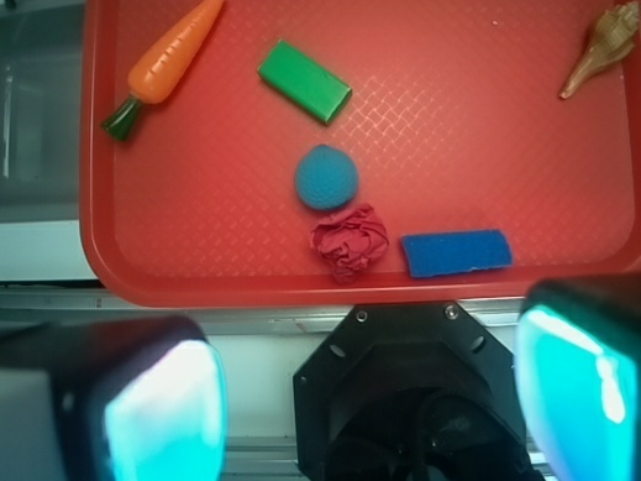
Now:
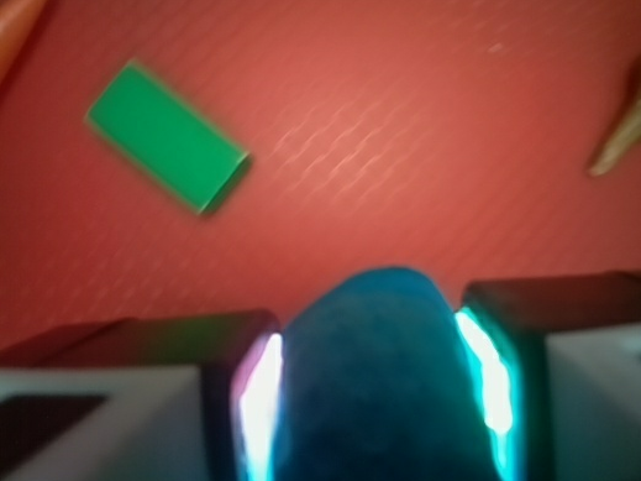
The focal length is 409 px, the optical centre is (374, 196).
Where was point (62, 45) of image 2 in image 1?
[232, 31]
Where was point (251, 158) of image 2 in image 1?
[352, 92]
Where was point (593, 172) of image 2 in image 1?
[561, 97]
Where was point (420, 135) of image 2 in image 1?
[450, 77]
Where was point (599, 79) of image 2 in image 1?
[564, 38]
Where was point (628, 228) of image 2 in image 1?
[586, 131]
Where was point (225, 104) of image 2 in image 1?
[332, 63]
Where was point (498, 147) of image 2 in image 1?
[499, 83]
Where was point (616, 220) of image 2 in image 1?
[579, 126]
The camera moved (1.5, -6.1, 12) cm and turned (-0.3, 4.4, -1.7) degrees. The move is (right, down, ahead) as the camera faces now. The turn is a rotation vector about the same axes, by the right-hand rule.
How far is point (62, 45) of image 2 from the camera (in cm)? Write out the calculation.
Same point in image 1: (232, 31)
Lens distortion: too large to triangulate
Depth ≈ 17.3 cm
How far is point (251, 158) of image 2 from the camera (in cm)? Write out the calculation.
Same point in image 1: (352, 92)
Lens distortion: small
Without the rotation = (352, 92) rotated by (0.3, -4.4, 1.7) degrees = (323, 88)
Parallax in x = 323 - 251 = 72 px
Pixels from centre = 323 - 374 = -51 px
Depth = (focal length × move right - pixels from centre × move ahead) / parallax = (409 × 1.5 - (-51) × 12) / 72 = (613.5 - (-612)) / 72 = 1225.5 / 72 = 17.0 cm
